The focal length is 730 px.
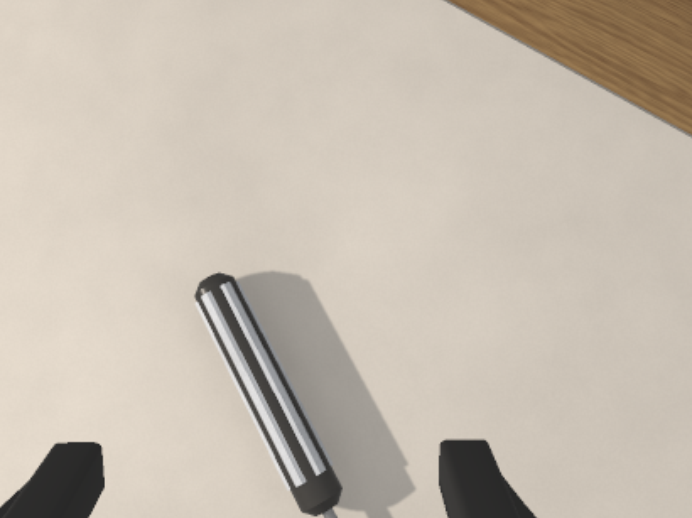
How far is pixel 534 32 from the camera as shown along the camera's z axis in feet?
4.007

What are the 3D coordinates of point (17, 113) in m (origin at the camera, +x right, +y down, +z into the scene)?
(-0.116, -0.051, 0.251)

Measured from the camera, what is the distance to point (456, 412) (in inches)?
8.98

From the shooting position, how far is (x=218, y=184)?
9.59 inches

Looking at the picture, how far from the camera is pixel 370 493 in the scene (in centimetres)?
22.5

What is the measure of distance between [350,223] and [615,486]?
113 millimetres

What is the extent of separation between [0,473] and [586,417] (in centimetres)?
18.3

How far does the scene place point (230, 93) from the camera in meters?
0.249

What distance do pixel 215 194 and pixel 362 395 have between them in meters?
0.082

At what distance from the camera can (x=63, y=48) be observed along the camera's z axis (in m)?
0.255

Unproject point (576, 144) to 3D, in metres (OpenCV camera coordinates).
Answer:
(0.077, -0.038, 0.242)

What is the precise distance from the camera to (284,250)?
239mm

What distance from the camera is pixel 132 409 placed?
232mm

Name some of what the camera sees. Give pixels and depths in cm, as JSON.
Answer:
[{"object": "screwdriver", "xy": [277, 410], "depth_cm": 21.6}]

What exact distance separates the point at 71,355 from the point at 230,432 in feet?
0.190
